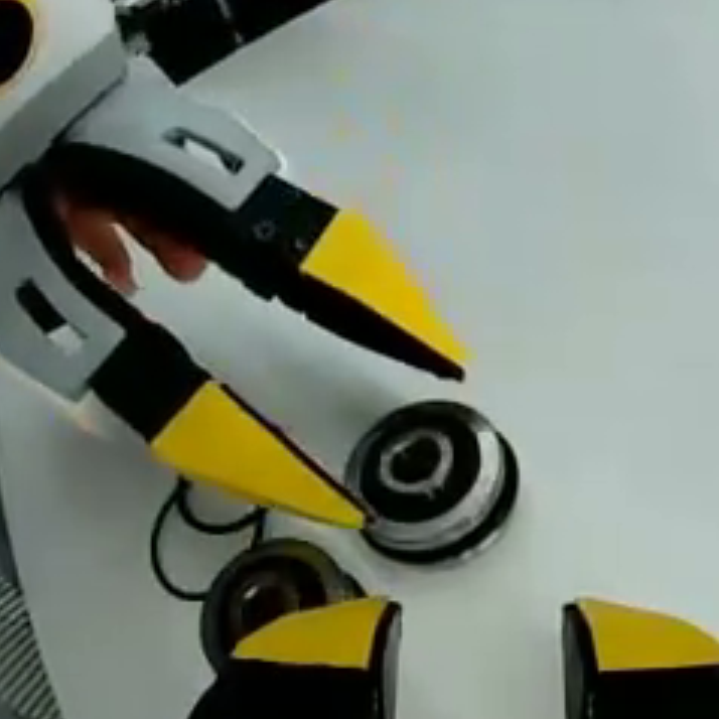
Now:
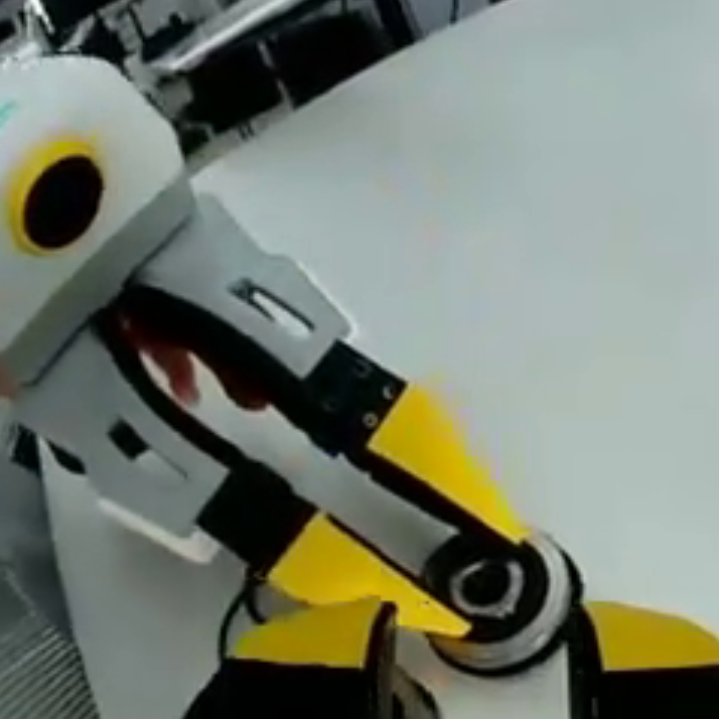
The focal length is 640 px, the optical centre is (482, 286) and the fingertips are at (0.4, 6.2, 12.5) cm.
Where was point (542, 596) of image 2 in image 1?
[474, 472]
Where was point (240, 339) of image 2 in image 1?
[168, 181]
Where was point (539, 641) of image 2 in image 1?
[470, 522]
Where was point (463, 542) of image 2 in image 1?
[396, 419]
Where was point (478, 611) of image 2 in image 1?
[407, 490]
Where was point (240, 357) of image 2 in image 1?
[169, 204]
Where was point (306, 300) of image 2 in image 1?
[238, 142]
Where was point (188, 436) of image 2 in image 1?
[111, 314]
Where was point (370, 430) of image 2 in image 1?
[300, 255]
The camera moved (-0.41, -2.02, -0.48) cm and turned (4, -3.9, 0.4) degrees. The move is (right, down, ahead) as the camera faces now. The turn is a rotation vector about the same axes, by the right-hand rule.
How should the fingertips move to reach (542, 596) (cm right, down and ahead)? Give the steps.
In image 1: (474, 472)
Lens distortion: too large to triangulate
Depth by eye ≈ 14.7 cm
Right of the camera ≈ 1.5 cm
Down from the camera ≈ 7.8 cm
From the fingertips = (right, down, depth) − fingertips = (1.5, 7.8, 14.7) − (0.4, 6.2, 12.5) = (1.1, 1.6, 2.2) cm
Is that point where the fingertips would close? no
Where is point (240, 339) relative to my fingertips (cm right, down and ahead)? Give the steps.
In image 1: (168, 181)
Lens distortion: too large to triangulate
Depth by eye ≈ 16.1 cm
Right of the camera ≈ -6.4 cm
Down from the camera ≈ 1.4 cm
From the fingertips = (right, down, depth) − fingertips = (-6.4, 1.4, 16.1) − (0.4, 6.2, 12.5) = (-6.8, -4.8, 3.6) cm
Is that point where the fingertips would close? no
